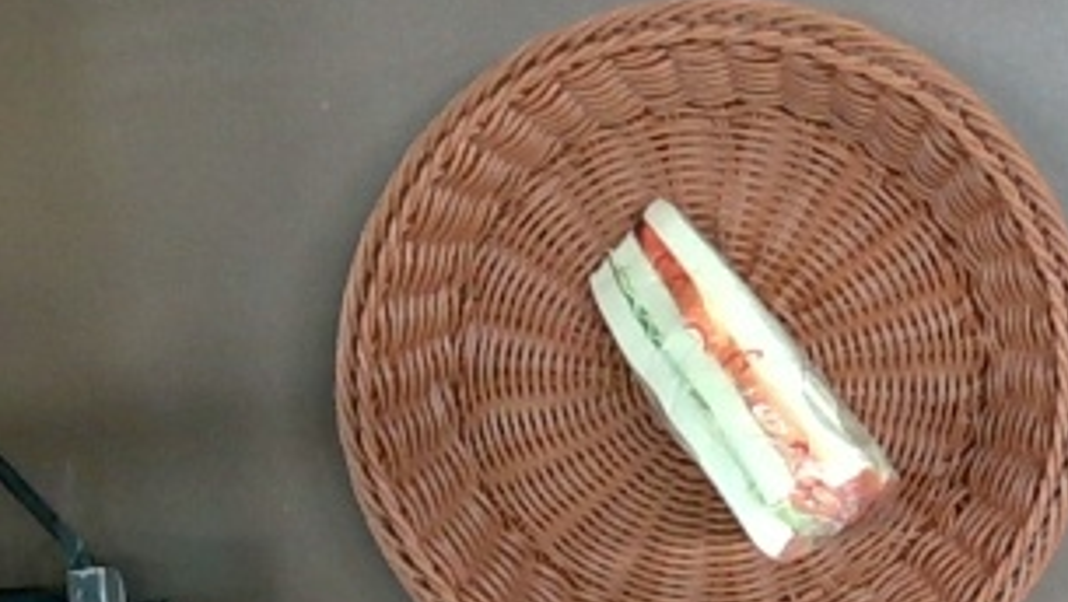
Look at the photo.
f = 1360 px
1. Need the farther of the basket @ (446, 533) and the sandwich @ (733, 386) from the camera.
the basket
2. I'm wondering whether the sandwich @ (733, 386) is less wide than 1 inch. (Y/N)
N
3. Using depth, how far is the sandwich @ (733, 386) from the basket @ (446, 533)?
15.0 centimetres
